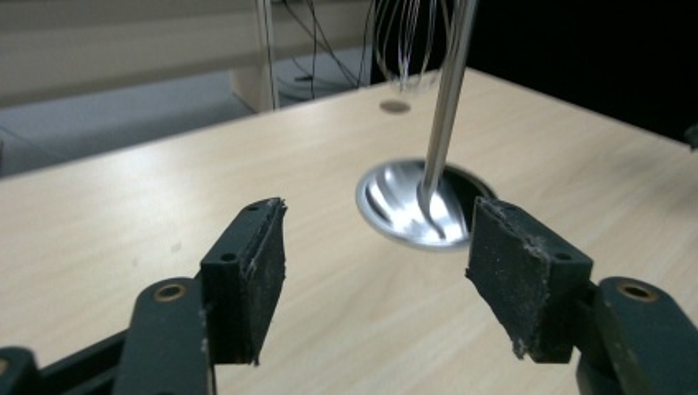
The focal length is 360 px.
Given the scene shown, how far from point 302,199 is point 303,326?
5.65 inches

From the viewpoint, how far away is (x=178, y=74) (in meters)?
1.315

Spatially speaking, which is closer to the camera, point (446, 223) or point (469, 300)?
point (469, 300)

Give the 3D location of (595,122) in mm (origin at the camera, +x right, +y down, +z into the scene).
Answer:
(385, -115, 549)

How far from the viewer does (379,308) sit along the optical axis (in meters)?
0.255

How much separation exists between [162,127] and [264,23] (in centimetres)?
64.6

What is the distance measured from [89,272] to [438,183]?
0.310 metres

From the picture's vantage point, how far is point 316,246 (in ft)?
0.995

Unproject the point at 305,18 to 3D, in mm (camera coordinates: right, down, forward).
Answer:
(-176, -746, 1488)

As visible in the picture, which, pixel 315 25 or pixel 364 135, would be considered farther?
pixel 315 25

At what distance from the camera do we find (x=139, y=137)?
1.489 metres

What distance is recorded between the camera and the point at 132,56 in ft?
3.918

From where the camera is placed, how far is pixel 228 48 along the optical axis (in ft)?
4.501

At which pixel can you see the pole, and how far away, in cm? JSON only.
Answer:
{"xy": [445, 106], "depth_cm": 29.8}

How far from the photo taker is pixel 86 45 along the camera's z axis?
110.5 cm

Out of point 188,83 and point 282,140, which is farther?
point 188,83

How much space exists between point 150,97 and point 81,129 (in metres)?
0.394

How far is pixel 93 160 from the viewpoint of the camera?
0.398 m
